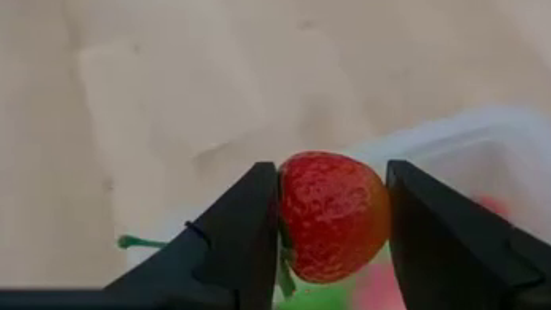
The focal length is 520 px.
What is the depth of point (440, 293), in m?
0.076
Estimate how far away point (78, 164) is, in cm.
28.0
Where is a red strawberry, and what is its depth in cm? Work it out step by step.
Pixel: (334, 204)
Endpoints: (335, 155), (335, 280)
Apparent span = 280 − 155 = 125 px
Physical span ≈ 2.4 cm
Depth = focal length × physical span ÷ apparent span = 520 × 2.4 ÷ 125 = 10.0 cm
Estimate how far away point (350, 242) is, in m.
0.095
